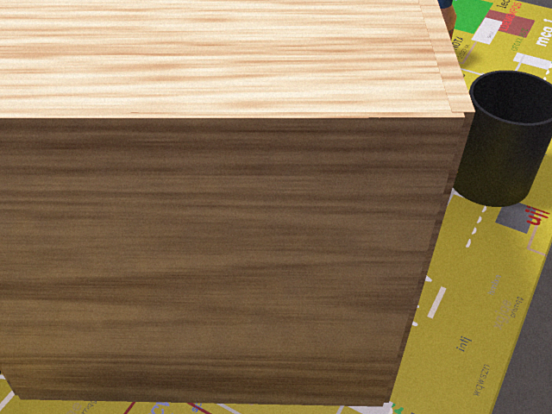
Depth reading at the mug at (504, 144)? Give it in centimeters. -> 59.8 cm
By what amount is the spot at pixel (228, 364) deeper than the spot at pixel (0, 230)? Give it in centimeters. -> 10.5 cm
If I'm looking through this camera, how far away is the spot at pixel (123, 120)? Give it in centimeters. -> 29.9 cm
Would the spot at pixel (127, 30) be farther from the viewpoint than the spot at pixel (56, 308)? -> no
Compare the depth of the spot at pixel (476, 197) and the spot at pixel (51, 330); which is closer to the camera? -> the spot at pixel (51, 330)
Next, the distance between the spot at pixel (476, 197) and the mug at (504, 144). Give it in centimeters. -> 7.2 cm
